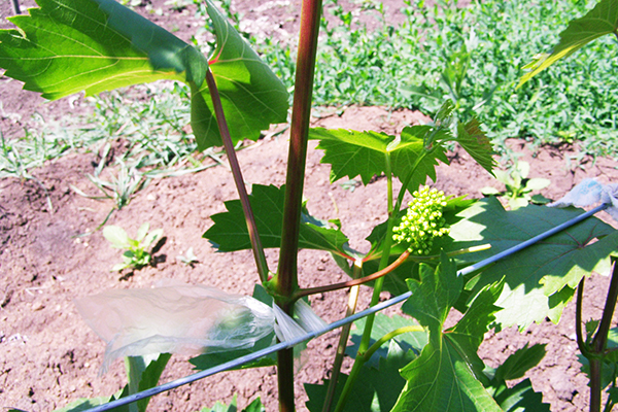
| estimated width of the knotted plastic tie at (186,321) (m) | 0.034 |
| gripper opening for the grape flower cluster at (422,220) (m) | 0.023 |
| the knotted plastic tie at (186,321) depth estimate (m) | 0.317 |
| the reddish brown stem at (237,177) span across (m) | 0.003 |
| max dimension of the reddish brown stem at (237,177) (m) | 0.113 |
